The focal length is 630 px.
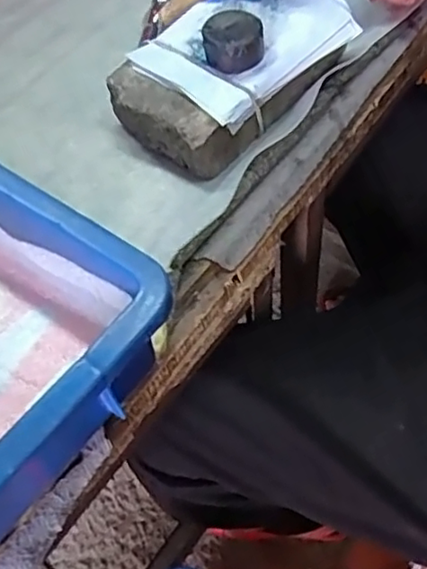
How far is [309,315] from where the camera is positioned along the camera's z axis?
17.46 inches

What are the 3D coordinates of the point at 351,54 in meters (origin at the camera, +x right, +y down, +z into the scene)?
(0.099, -0.164, 0.444)

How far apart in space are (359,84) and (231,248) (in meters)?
0.163

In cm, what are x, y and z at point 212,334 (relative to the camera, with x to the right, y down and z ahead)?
(0.0, 3.2, 40.0)

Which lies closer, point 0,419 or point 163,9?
point 0,419

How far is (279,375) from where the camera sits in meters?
0.413

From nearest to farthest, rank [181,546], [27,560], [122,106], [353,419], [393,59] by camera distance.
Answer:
[27,560] → [353,419] → [122,106] → [393,59] → [181,546]

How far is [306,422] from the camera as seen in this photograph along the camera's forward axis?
0.382 m

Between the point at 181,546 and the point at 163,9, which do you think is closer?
the point at 163,9

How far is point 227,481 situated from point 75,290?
0.176 meters

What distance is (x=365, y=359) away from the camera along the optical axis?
0.400 meters

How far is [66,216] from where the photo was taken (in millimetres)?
309

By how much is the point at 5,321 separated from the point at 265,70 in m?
0.218

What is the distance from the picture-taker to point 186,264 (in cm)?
37.9

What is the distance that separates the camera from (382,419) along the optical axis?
1.212ft

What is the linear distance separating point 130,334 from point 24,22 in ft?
1.128

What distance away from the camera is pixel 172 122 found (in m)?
0.390

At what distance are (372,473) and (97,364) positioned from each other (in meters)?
0.186

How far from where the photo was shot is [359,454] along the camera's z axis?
1.201ft

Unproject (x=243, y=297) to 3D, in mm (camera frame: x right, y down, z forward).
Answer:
(20, 8, 413)

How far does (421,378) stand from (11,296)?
9.71 inches

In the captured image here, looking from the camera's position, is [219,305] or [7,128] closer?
[219,305]

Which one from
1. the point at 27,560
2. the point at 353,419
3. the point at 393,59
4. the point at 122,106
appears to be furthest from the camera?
the point at 393,59
